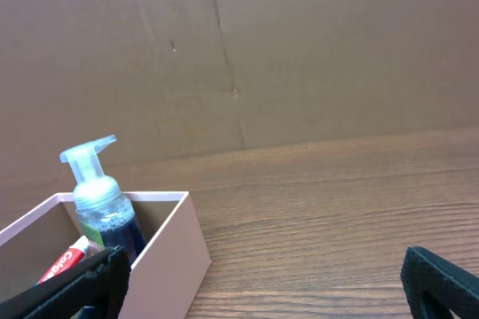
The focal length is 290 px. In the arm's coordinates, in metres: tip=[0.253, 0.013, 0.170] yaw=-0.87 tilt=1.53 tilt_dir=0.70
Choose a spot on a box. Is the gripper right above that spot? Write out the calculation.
Box: at (20, 252)
Going straight down, the gripper lands: below the image
Error right in the image ≈ -0.283 m
Error up in the image ≈ 0.160 m
Image right, in the arm's axes = (cos(yaw), sin(yaw)) = (cos(-0.87), sin(-0.87)) = (0.645, -0.764)
Image up, in the arm's axes = (-sin(yaw), cos(yaw)) = (0.764, 0.645)
Move = error right × image right + error up × image up = -0.283 × (0.645, -0.764) + 0.160 × (0.764, 0.645) = (-0.060, 0.319) m
Target = tip + move = (0.253, 0.013) + (-0.060, 0.319) = (0.193, 0.332) m
Length of the move = √((-0.060)² + 0.319²) = 0.325 m
Lined up (within 0.02 m)? 0.325 ≥ 0.02, so no
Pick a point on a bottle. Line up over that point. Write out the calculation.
Bottle: at (106, 212)
Going straight down, the gripper lands: below the image
Error right in the image ≈ -0.167 m
Error up in the image ≈ 0.157 m
Image right, in the arm's axes = (cos(yaw), sin(yaw)) = (cos(-0.87), sin(-0.87)) = (0.645, -0.764)
Image up, in the arm's axes = (-sin(yaw), cos(yaw)) = (0.764, 0.645)
Move = error right × image right + error up × image up = -0.167 × (0.645, -0.764) + 0.157 × (0.764, 0.645) = (0.012, 0.229) m
Target = tip + move = (0.253, 0.013) + (0.012, 0.229) = (0.265, 0.242) m
Length of the move = √(0.012² + 0.229²) = 0.229 m
Lined up before moving (within 0.02 m)? 0.229 ≥ 0.02, so no
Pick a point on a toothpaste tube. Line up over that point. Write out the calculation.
Toothpaste tube: at (78, 251)
Going straight down, the gripper lands: below the image
Error right in the image ≈ -0.240 m
Error up in the image ≈ 0.179 m
Image right, in the arm's axes = (cos(yaw), sin(yaw)) = (cos(-0.87), sin(-0.87)) = (0.645, -0.764)
Image up, in the arm's axes = (-sin(yaw), cos(yaw)) = (0.764, 0.645)
Move = error right × image right + error up × image up = -0.240 × (0.645, -0.764) + 0.179 × (0.764, 0.645) = (-0.018, 0.299) m
Target = tip + move = (0.253, 0.013) + (-0.018, 0.299) = (0.235, 0.312) m
Length of the move = √((-0.018)² + 0.299²) = 0.300 m
Lined up before moving (within 0.02 m)? 0.300 ≥ 0.02, so no
